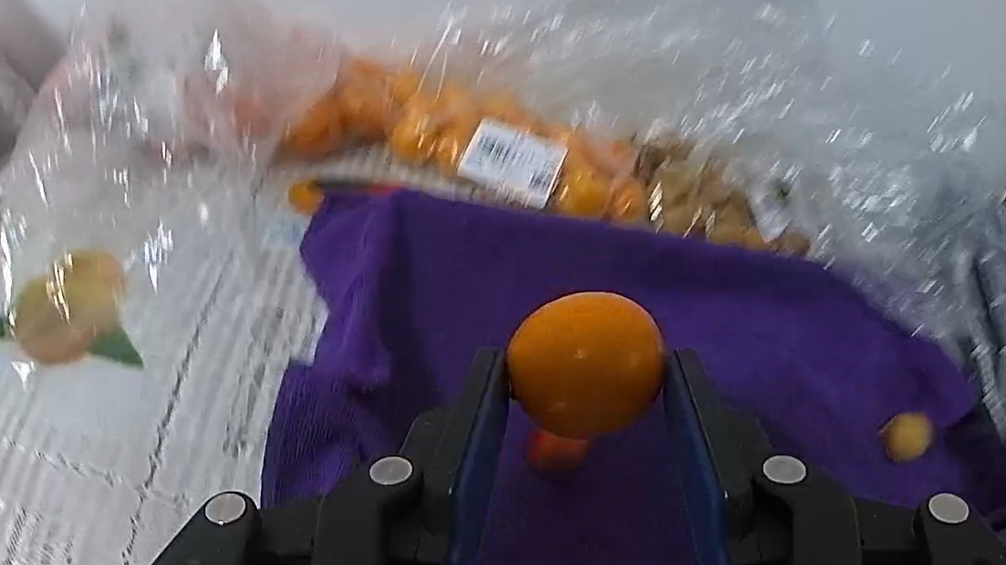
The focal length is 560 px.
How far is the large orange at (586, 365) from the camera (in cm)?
12.1
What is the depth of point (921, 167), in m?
0.34
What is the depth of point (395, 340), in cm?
19.9
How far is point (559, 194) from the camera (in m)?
0.33
